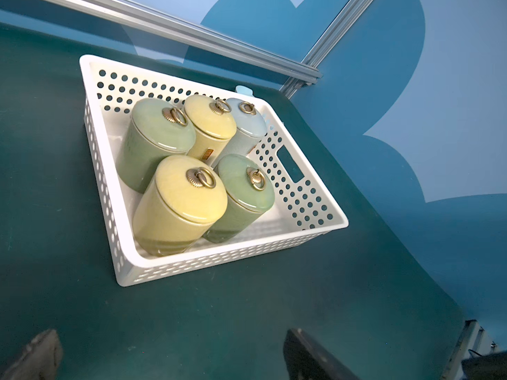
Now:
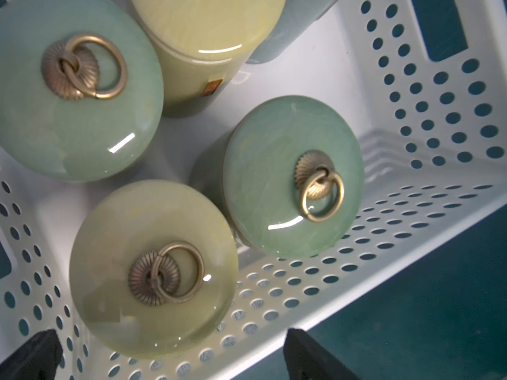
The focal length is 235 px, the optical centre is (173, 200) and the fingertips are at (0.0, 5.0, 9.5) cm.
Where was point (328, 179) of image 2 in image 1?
[258, 175]
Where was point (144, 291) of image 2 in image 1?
[193, 180]
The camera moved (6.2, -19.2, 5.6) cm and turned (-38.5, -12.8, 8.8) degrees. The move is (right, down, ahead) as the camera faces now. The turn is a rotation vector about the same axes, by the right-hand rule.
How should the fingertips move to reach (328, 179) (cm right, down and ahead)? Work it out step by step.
In image 1: (258, 175)
Lens distortion: small
Without the rotation = (258, 175) rotated by (38.5, 12.8, -8.8) degrees = (360, -87)
Disparity in y = -87 - 179 = -266 px
Pixels from centre = -87 - 200 = -287 px
Depth = (focal length * move down - pixels from centre * move ahead) / disparity = (235 * (-19.2) - (-287) * 5.6) / (-266) = (-4512 - (-1607.2)) / (-266) = -2904.8 / (-266) = 10.9 cm
Right of the camera = (x - centre x) * depth / focal length = (328 - 173) * 10.9 / 235 = 7.2 cm
Down from the camera = (y - centre y) * depth / focal length = (179 - 200) * 10.9 / 235 = -1.0 cm
From the fingertips = (right, down, depth) - fingertips = (7.2, -1.0, 10.9) - (0.0, 5.0, 9.5) = (7.2, -6.0, 1.4) cm
Between the fingers? no
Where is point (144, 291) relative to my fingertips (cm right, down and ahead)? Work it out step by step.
In image 1: (193, 180)
Lens distortion: small
Without the rotation = (193, 180) rotated by (38.5, 12.8, -8.8) degrees = (248, -40)
Disparity in y = -40 - 291 = -331 px
Pixels from centre = -40 - 200 = -240 px
Depth = (focal length * move down - pixels from centre * move ahead) / disparity = (235 * (-19.2) - (-240) * 5.6) / (-331) = (-4512 - (-1344)) / (-331) = -3168 / (-331) = 9.6 cm
Right of the camera ≈ -1.2 cm
Down from the camera ≈ 3.4 cm
From the fingertips = (right, down, depth) - fingertips = (-1.2, 3.4, 9.6) - (0.0, 5.0, 9.5) = (-1.2, -1.6, 0.1) cm
Between the fingers? maybe
